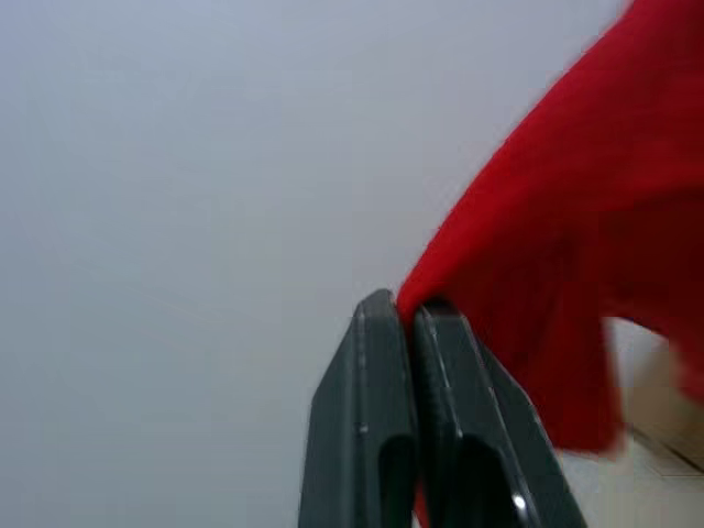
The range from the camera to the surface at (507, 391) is 6.7 centimeters.
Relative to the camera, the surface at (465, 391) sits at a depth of 6.4 centimeters.
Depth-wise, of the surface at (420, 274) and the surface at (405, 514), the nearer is the surface at (405, 514).
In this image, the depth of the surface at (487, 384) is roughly 6.6 centimeters.
